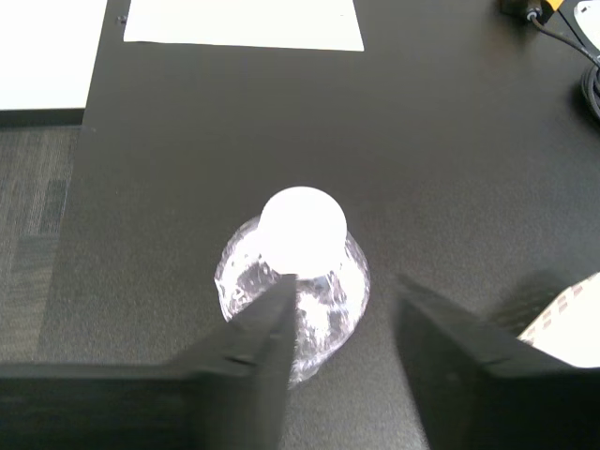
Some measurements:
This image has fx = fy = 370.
1. farther from camera: pixel column 297, row 399 or pixel column 337, row 46?
Farther: pixel column 337, row 46
2. Guess how far pixel column 154, row 53 is from the lens.
42.2 centimetres from the camera.
3. From where this photo was taken, how far away is pixel column 536, row 185?
Roughly 40.4 centimetres from the viewpoint.
4. What's the range from the camera to pixel column 394, row 247?
Pixel column 394, row 247 sits about 34.2 centimetres away.
